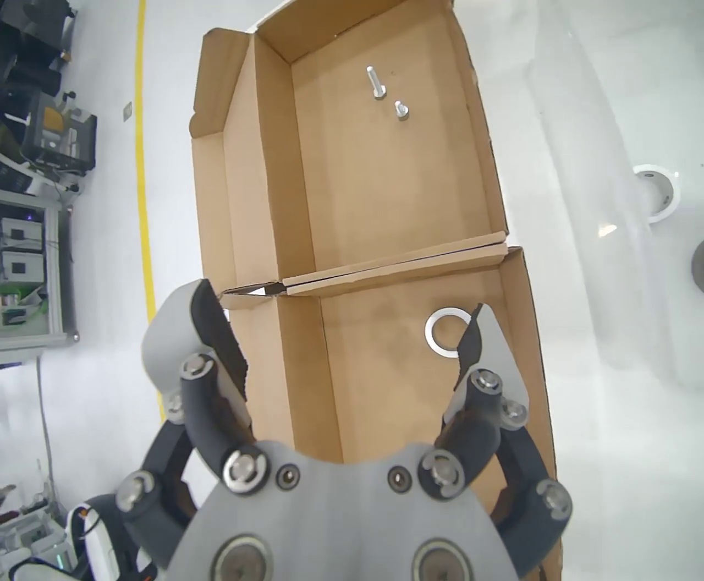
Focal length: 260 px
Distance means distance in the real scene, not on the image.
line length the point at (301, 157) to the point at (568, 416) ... 41 cm.
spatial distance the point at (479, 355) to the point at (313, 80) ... 40 cm.
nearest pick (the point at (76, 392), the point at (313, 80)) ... The point at (313, 80).
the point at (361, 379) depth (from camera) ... 31 cm.
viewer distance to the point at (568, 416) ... 22 cm.
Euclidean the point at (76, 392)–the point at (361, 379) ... 304 cm.
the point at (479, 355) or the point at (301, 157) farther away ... The point at (301, 157).
